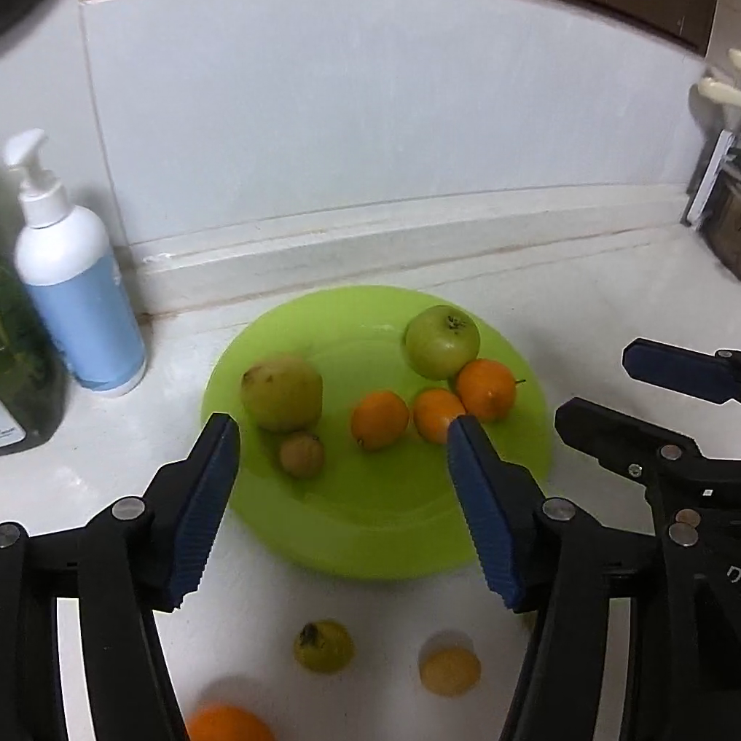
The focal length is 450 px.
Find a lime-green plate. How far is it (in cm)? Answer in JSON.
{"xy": [378, 516], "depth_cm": 23.1}
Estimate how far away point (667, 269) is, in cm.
43.7
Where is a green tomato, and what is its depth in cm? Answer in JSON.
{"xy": [443, 338], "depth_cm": 27.8}
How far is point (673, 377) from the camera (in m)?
0.151
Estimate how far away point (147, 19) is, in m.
0.212
